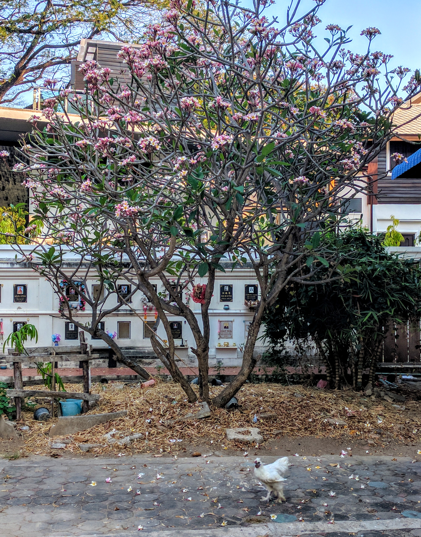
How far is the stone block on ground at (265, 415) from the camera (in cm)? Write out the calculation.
Endpoints: (257, 416), (276, 416)
Physical size ≈ 27.2 cm
Apparent size = 276 - 257 = 19 px
Focal length ≈ 510 px
Distance from the camera = focal length * physical size / apparent size = 510 * 27.2 / 19 = 730.1 cm
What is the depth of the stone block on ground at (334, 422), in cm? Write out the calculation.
Endpoints: (324, 420), (346, 422)
Physical size ≈ 29.9 cm
Apparent size = sqrt((346 - 324)^2 + (422 - 420)^2) = 22 px
Distance from the camera = focal length * physical size / apparent size = 510 * 29.9 / 22 = 693.1 cm
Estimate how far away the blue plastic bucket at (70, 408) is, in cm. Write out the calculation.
Endpoints: (59, 401), (82, 401)
Physical size ≈ 34.2 cm
Apparent size = 82 - 59 = 23 px
Distance from the camera = focal length * physical size / apparent size = 510 * 34.2 / 23 = 758.3 cm
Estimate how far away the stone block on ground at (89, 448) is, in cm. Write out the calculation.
Endpoints: (77, 445), (103, 446)
Physical size ≈ 32.2 cm
Apparent size = sqrt((103 - 77)^2 + (446 - 445)^2) = 26 px
Distance from the camera = focal length * physical size / apparent size = 510 * 32.2 / 26 = 631.6 cm
